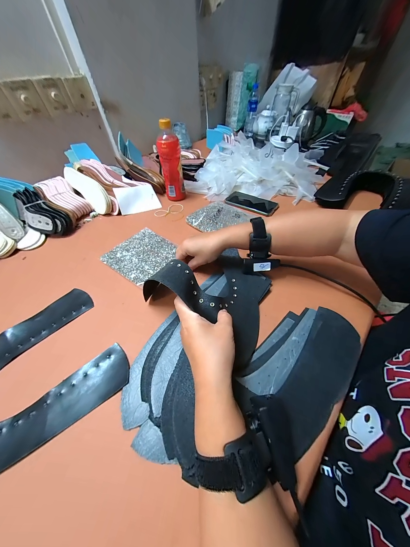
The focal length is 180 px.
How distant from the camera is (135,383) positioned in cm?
25.6

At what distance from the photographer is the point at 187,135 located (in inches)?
32.70

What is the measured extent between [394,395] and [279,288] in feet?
0.652

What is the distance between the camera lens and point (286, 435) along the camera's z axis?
0.671ft

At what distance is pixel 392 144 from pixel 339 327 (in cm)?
251.9

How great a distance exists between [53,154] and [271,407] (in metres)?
0.915

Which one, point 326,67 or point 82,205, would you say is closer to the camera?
point 82,205

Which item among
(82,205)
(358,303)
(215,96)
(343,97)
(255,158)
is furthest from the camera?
(343,97)

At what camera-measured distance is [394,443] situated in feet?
0.579

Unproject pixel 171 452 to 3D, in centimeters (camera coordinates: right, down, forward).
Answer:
(-3.7, 19.9, 19.6)

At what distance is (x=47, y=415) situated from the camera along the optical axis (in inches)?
9.19

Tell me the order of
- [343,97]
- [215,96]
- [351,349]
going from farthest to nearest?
[343,97] → [215,96] → [351,349]

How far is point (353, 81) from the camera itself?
40.59 inches

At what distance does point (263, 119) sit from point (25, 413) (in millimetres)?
1365

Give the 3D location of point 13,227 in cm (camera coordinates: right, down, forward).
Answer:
(-49.6, -11.9, 45.6)

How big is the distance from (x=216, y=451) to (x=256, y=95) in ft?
4.386

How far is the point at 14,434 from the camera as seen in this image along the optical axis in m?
0.226

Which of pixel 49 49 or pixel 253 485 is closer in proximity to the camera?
pixel 253 485

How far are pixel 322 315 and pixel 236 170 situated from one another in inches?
21.47

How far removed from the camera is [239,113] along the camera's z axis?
1.034 m

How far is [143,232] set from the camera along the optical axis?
18.82 inches

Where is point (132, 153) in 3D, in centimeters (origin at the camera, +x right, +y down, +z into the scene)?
(-27.2, -45.1, 66.2)
